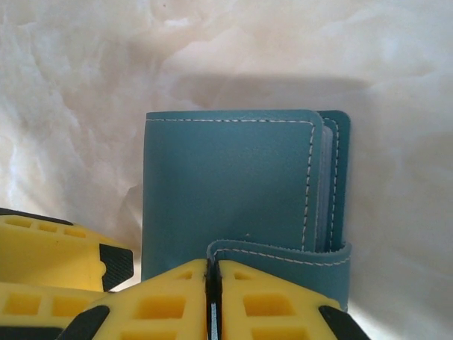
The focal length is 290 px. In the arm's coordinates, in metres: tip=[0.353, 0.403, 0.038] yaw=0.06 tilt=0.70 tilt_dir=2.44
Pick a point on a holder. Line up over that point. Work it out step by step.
Holder: pixel (229, 183)
Spot straight below the gripper: (251, 253)
Offset right in the picture ≈ 0.002 m
Offset up in the picture ≈ 0.029 m
Picture right, in the arm's axes = (cos(yaw), sin(yaw)) = (cos(0.06), sin(0.06)) = (0.998, 0.060)
Picture up, in the arm's axes = (-sin(yaw), cos(yaw)) = (-0.060, 0.998)
Move = offset right · picture right + offset up · picture up = 0.002 · (0.998, 0.060) + 0.029 · (-0.060, 0.998) = (0.000, 0.029) m
Goal = tip + move = (0.353, 0.403) + (0.000, 0.029) = (0.353, 0.432) m
Length of the move = √(0.000² + 0.029²) = 0.029 m
Lined up to begin with (within 0.02 m)? 0.029 ≥ 0.02, so no
